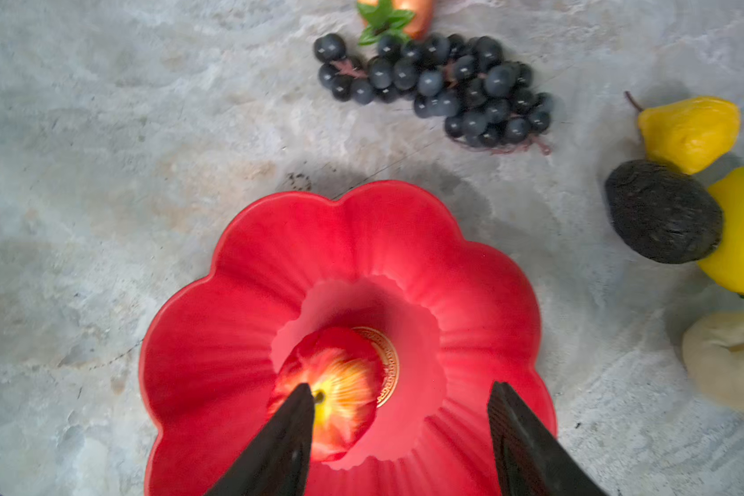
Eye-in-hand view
To make the red apple's bounding box enclose the avocado as well, do you extend it on the right or left side? Answer in JSON. -> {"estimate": "right"}
If a reach ended at the yellow pear instead of the red apple, which way must the arm go to fix it, right or left? Answer in JSON. -> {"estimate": "left"}
Looking from the bottom of the picture upward, is the yellow pear seen later than the avocado? Answer in JSON. -> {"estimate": "yes"}
Splitting the photo down the middle, which half would be wrong to throw away if the yellow pear is needed, left or right? Answer in JSON. -> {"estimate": "right"}
If you push the avocado toward the centre of the photo, on which side of it are you, right or left? Answer in JSON. -> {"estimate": "right"}
